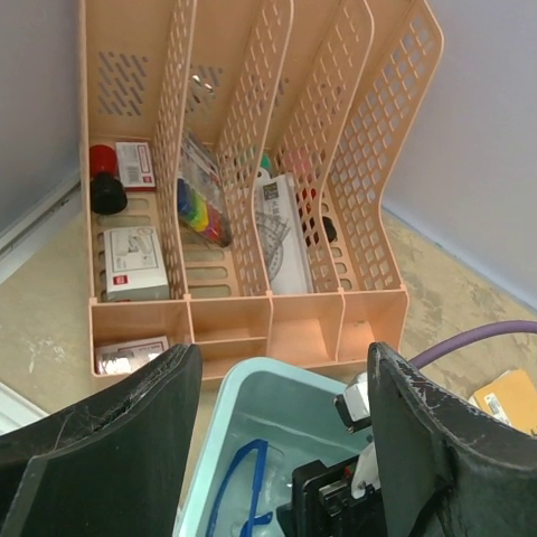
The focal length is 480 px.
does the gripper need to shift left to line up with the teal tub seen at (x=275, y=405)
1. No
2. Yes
2
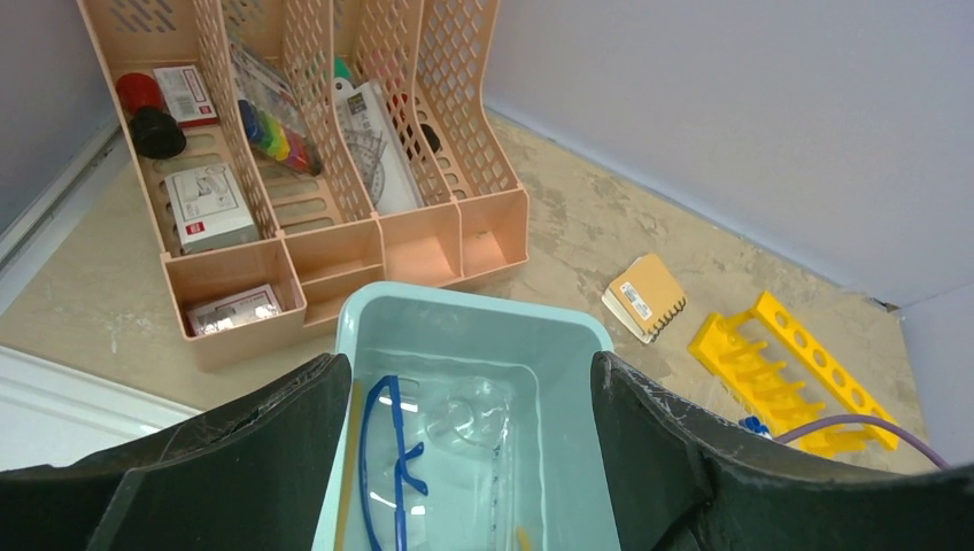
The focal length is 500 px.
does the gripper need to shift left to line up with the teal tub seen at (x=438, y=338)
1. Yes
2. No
1
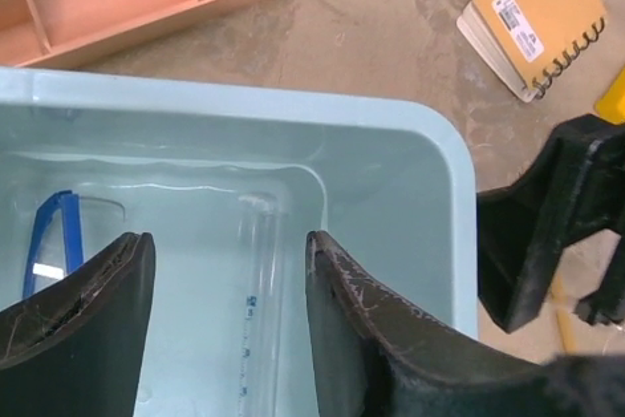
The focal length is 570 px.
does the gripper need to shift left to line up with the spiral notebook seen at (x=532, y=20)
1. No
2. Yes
1
